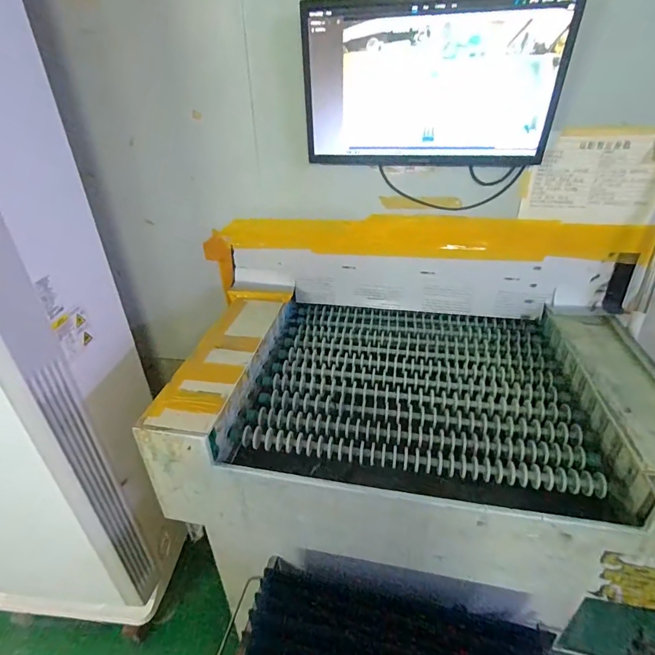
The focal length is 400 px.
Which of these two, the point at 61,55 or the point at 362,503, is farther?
the point at 61,55

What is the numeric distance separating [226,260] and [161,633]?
1.371 meters

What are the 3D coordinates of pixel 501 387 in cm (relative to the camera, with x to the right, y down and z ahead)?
(40.3, 13.9, 94.4)

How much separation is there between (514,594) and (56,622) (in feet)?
5.282

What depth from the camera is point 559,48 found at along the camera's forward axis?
2.503ft

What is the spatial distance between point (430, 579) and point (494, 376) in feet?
1.588

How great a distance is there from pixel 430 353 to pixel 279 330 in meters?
0.434

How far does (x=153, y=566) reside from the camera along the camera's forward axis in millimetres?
1383

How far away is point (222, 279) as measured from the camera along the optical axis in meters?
1.249

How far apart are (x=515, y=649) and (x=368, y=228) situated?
0.966 m

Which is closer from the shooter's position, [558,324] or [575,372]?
[575,372]

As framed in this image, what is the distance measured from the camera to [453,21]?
0.761m

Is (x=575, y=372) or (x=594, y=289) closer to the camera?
(x=575, y=372)

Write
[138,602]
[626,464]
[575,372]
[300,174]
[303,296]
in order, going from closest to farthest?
[626,464] < [575,372] < [300,174] < [303,296] < [138,602]

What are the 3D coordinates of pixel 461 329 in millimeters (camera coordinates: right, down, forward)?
(388, 5, 1178)

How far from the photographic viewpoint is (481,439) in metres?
0.806

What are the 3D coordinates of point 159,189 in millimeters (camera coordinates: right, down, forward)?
(-494, -404, 1142)

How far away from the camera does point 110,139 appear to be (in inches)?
42.93

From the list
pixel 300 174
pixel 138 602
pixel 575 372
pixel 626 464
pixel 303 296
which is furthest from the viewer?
pixel 138 602

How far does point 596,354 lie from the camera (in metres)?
0.941

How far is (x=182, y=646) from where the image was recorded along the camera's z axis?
4.728 feet

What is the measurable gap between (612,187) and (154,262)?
1.282 metres

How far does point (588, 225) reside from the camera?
1.026 metres
